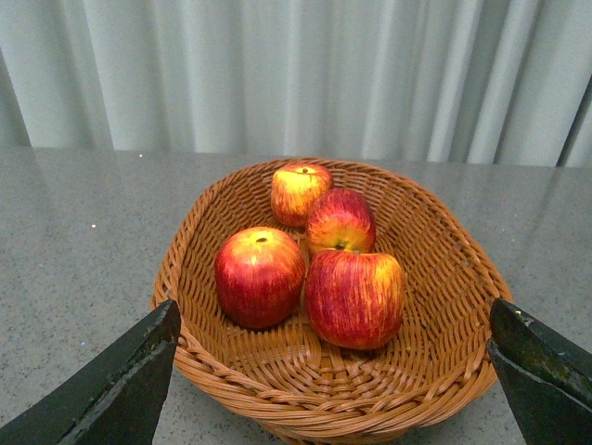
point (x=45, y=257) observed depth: 38 cm
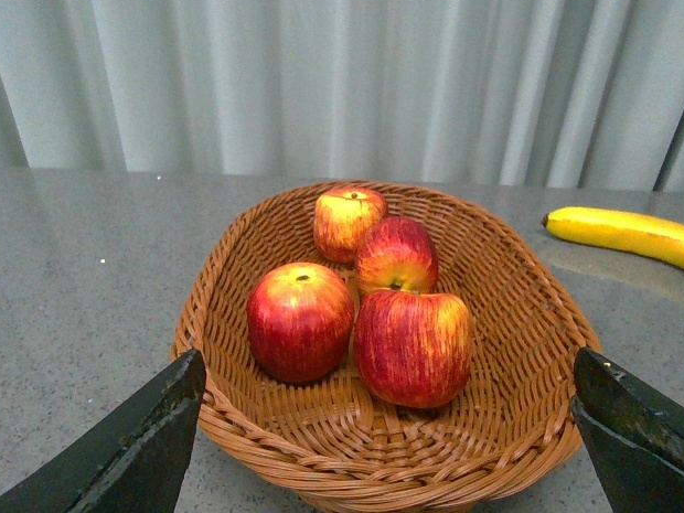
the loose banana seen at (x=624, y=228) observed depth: 47 cm
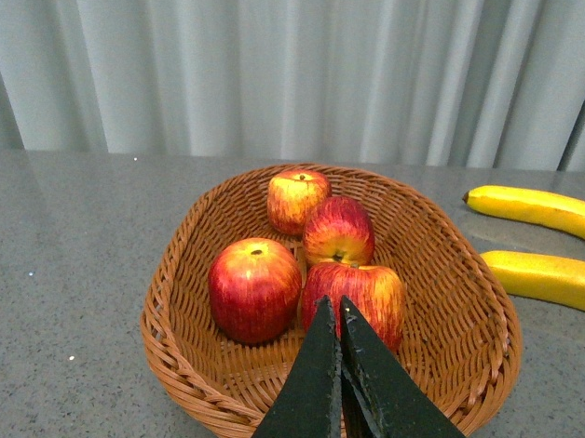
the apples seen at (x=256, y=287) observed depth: 24 cm
